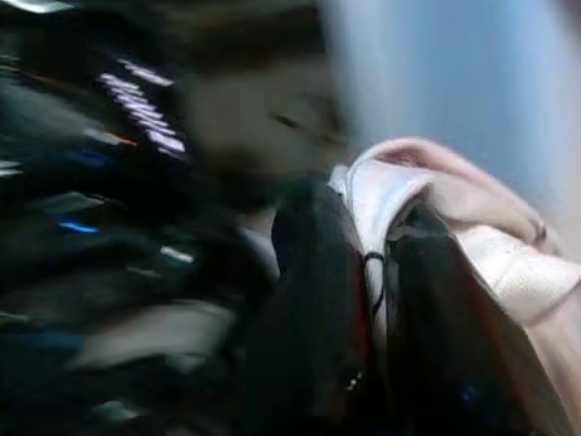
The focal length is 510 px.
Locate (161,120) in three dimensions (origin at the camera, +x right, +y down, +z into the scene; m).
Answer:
(-0.183, -0.140, 0.729)

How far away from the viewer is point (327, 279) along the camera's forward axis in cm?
6.9

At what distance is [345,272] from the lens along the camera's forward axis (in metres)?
0.07

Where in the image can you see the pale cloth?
(453,219)

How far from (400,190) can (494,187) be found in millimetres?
31

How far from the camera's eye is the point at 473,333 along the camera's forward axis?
61 millimetres

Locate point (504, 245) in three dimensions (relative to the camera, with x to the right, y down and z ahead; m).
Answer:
(0.041, 0.005, 0.097)

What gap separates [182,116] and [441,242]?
0.70 metres

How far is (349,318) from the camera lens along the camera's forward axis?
2.49 inches

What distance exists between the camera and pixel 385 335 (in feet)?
0.24

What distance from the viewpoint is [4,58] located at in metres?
0.66

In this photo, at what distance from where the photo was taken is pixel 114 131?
0.72 m

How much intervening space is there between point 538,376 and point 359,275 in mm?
26

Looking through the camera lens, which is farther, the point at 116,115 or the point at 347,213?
the point at 116,115

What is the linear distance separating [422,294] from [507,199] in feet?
0.17

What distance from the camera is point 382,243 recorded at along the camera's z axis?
0.08 metres
